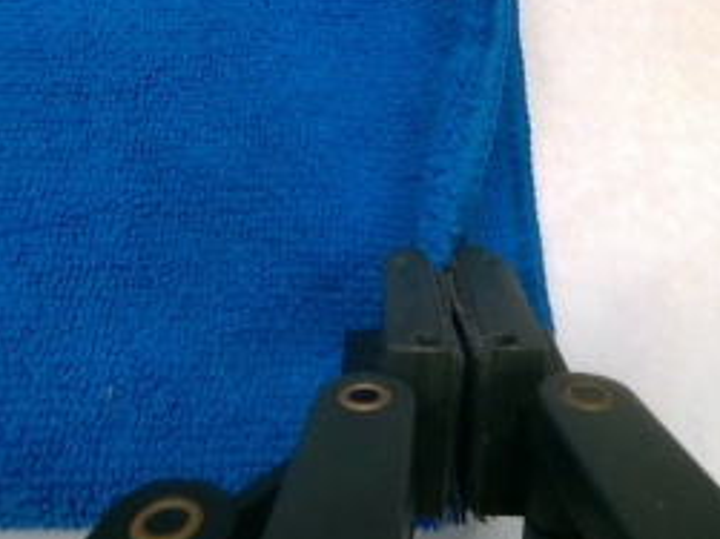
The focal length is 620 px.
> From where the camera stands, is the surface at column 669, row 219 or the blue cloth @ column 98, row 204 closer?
The blue cloth @ column 98, row 204
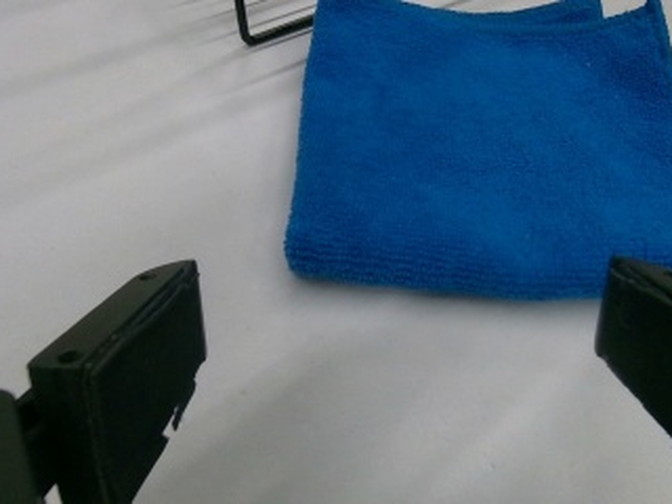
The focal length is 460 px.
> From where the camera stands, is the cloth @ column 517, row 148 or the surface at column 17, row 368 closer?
The surface at column 17, row 368
